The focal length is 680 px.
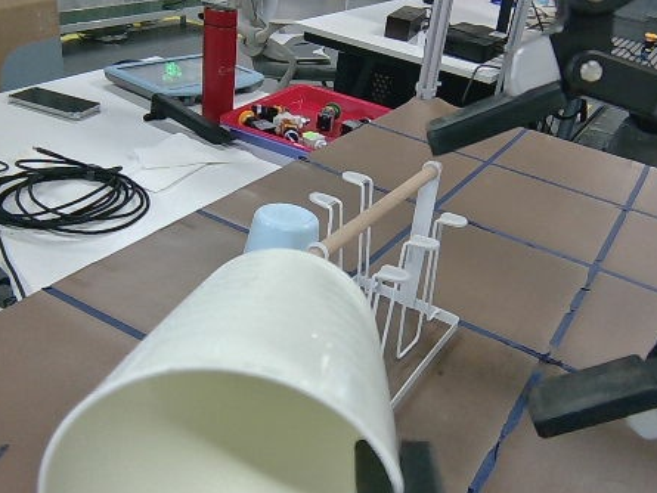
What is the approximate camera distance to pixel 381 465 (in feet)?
0.472

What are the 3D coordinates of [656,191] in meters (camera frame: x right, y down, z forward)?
(0.566, -0.096, 1.158)

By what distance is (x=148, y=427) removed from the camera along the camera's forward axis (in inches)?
7.15

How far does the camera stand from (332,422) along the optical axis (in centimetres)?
19.2

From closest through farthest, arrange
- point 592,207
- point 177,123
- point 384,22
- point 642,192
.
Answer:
point 592,207
point 642,192
point 177,123
point 384,22

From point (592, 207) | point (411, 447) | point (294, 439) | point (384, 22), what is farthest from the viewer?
point (384, 22)

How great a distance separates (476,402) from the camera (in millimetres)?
657

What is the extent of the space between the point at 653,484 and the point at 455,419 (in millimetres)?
179

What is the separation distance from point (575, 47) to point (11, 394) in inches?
22.39

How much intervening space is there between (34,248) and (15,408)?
38.7 cm

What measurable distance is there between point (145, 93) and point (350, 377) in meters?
1.374

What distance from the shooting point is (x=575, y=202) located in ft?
3.547

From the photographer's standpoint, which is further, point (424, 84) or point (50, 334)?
point (424, 84)

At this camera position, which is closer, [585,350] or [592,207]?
[585,350]

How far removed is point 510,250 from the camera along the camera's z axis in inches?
36.31

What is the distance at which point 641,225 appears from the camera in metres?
1.040

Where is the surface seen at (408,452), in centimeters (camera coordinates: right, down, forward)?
(1.8, 4.6, 15.2)

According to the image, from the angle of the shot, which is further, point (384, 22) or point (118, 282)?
point (384, 22)

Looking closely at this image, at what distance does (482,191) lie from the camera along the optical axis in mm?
1072

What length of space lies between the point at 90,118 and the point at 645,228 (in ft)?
3.299

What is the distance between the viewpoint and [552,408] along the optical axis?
207 millimetres

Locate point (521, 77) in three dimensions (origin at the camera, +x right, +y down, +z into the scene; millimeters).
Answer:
(49, -43, 172)

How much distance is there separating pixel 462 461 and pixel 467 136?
0.473m
